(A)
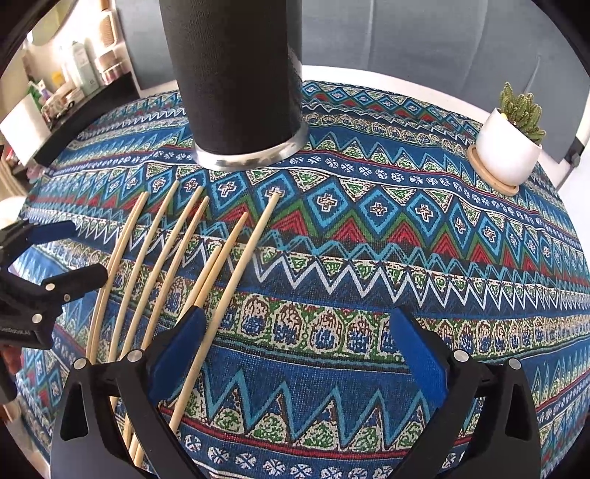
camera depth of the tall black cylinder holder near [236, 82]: 4.7 inches.
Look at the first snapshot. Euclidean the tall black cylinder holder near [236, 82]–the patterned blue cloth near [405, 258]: 6.3 inches.
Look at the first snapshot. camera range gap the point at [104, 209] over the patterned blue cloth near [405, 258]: 1.3 inches.
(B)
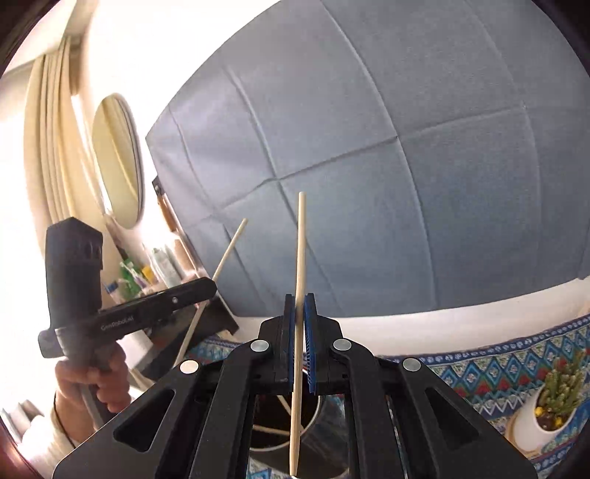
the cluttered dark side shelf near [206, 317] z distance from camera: 25.0 inches.
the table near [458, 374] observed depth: 8.8 inches.
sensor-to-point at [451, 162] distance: 9.2 inches.
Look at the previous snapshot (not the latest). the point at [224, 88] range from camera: 4.8 inches.
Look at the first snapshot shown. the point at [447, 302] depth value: 4.5 inches.
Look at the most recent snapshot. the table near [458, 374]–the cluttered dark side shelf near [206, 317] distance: 25.7 inches.
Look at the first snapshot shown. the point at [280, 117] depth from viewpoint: 6.2 inches.
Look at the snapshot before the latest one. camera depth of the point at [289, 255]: 5.3 inches.
